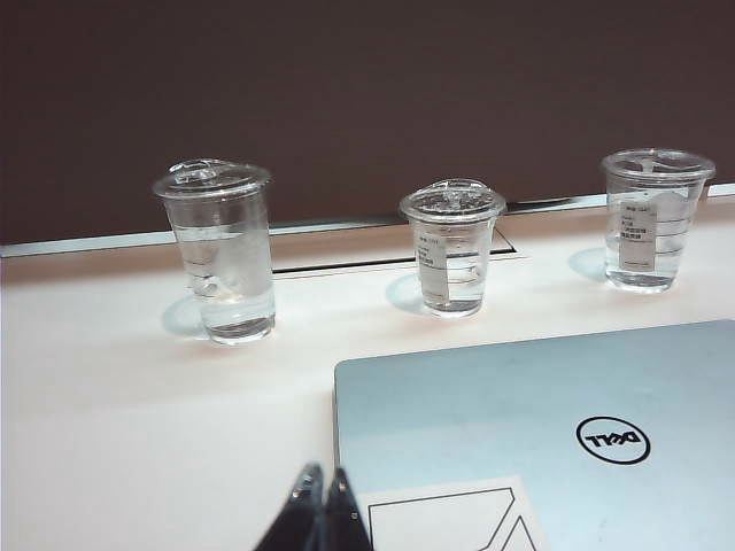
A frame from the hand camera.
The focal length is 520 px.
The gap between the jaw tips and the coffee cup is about 37.3 centimetres.
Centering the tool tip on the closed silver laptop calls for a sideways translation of 11.3 centimetres to the right.
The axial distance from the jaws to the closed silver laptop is 18.9 centimetres.
